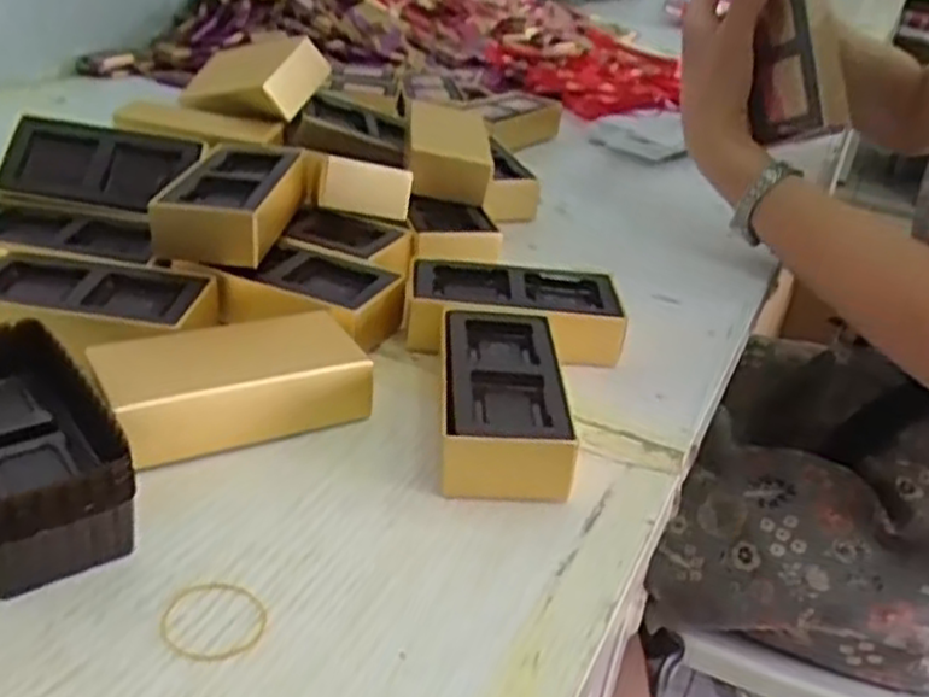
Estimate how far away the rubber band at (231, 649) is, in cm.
31.3
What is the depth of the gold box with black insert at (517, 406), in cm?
42.3
